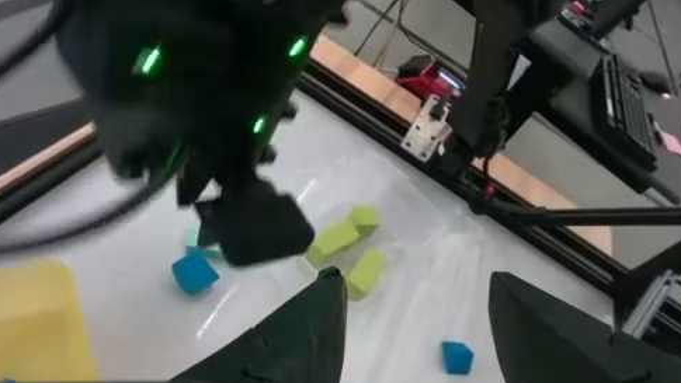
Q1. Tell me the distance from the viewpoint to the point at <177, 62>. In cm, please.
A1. Roughly 22.8 centimeters.

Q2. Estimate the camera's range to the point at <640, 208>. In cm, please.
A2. Roughly 61.0 centimeters.

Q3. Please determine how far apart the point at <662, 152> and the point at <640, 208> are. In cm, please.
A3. Roughly 46.8 centimeters.

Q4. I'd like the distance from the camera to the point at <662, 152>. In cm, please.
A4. Roughly 95.8 centimeters.

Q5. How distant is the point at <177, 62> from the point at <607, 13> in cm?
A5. Roughly 90.7 centimeters.

